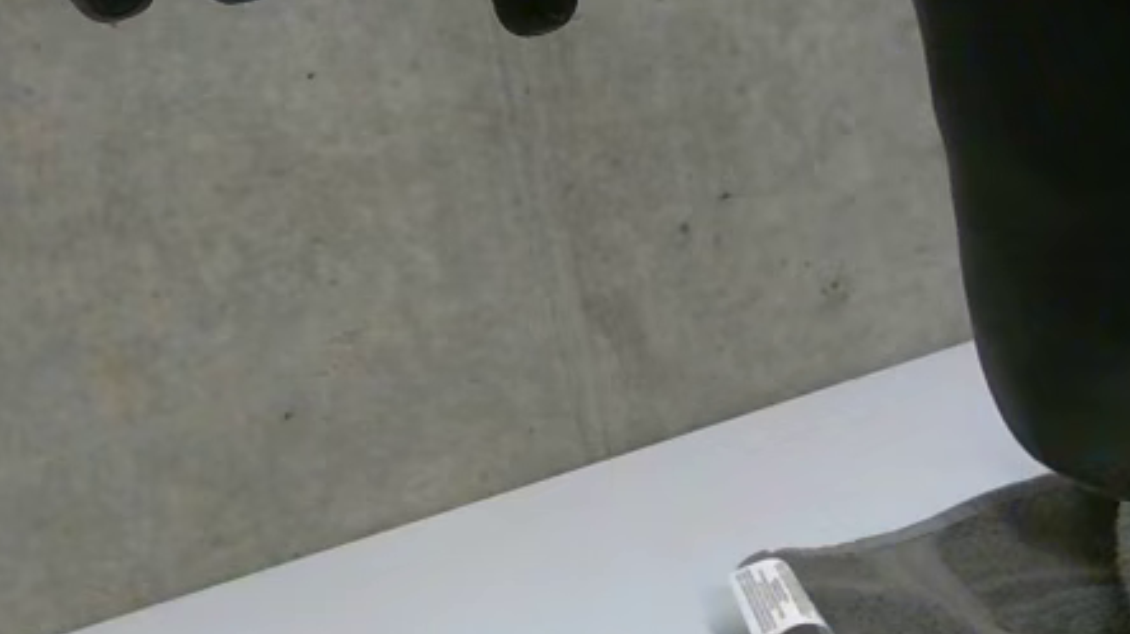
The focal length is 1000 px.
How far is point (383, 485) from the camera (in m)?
0.70
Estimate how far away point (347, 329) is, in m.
0.68
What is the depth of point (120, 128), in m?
0.62
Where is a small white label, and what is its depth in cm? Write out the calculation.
Location: (769, 594)
Endpoints: (747, 620), (805, 595)
Size in the image = √((805 - 747)² + (620 - 595)²) = 63 px
True size ≈ 2.9 cm
Distance from the camera = focal length · true size / size in the image = 1000 · 2.9 / 63 = 46.0 cm
